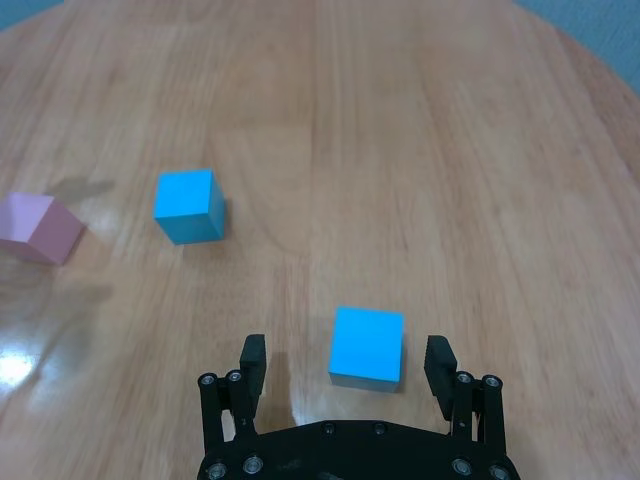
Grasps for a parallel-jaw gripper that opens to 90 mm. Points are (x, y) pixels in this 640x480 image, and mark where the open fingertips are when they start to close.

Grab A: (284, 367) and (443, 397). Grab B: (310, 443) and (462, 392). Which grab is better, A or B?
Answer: A

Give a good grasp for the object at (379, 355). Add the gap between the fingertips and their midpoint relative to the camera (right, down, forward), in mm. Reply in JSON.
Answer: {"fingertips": [[311, 348], [420, 362]], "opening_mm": 53, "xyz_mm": [22, 55, 191]}

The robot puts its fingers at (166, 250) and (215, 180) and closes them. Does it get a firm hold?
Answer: Yes

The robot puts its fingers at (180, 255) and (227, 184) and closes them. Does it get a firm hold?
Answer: Yes

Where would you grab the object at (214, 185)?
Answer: [[150, 242], [242, 189]]

